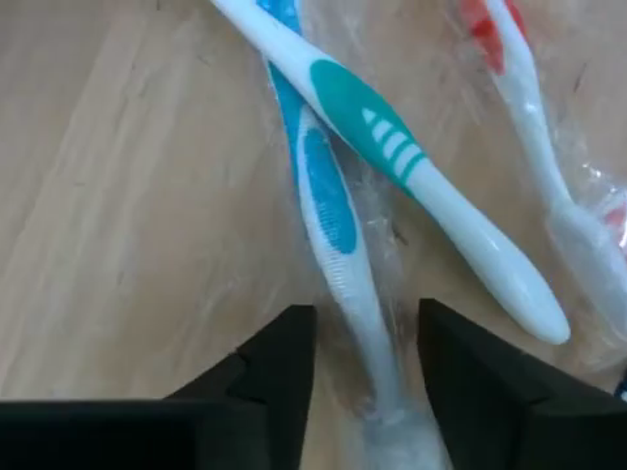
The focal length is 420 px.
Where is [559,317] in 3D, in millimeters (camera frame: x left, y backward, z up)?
(-50, -83, -17)

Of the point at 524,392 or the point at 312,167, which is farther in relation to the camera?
the point at 312,167

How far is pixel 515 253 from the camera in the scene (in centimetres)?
7.9

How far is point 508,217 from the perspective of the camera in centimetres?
8.8

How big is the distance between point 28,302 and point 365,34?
0.086 metres

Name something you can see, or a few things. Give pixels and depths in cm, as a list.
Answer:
- blue toothbrush [327, 223]: 8.1 cm

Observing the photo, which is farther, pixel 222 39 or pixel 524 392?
pixel 222 39

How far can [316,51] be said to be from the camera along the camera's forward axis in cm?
7.8

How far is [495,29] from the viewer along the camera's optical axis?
82 mm

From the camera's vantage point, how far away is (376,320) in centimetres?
8.5

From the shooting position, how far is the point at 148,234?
8.4 cm

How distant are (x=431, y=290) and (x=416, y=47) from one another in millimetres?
50

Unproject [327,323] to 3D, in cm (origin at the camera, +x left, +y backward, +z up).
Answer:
(-0.3, -8.8, -1.8)

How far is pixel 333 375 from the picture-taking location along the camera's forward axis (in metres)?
0.089

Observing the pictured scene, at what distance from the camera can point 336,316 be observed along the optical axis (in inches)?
3.48

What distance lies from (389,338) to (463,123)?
47 millimetres

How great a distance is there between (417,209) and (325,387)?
42mm
